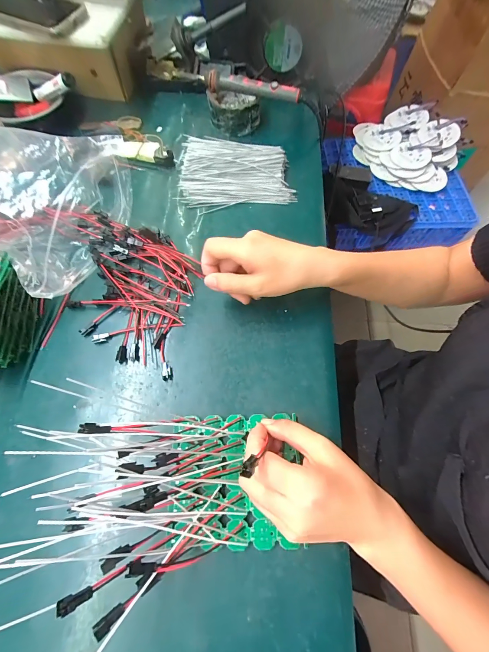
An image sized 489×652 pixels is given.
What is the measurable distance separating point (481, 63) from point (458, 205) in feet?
1.572

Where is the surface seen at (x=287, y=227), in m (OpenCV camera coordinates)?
(0.060, -0.137, 0.394)

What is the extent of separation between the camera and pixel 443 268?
337 mm

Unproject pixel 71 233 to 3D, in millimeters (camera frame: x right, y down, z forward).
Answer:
(-227, -121, 369)

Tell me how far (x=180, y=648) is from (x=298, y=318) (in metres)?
0.304

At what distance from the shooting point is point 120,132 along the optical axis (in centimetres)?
43.4

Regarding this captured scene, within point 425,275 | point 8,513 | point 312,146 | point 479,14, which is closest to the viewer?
point 8,513

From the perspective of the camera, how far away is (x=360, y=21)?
0.768 m

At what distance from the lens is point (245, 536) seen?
0.239 meters

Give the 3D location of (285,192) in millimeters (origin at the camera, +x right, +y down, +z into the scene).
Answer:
(58, -190, 401)

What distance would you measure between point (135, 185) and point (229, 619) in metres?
0.504

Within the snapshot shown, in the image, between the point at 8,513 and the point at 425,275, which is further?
the point at 425,275

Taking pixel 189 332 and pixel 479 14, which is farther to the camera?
pixel 479 14

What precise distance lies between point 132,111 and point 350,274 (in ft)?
1.484

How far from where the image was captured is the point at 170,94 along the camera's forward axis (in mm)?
492

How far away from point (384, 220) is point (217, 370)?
742 millimetres

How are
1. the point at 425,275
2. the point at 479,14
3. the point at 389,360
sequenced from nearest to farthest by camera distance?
1. the point at 425,275
2. the point at 389,360
3. the point at 479,14

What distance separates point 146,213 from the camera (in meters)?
0.394

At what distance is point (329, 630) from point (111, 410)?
261 millimetres

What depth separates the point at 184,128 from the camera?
456mm

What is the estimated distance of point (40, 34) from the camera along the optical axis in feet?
1.253

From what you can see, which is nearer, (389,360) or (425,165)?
(389,360)

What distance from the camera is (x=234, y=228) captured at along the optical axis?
386 millimetres
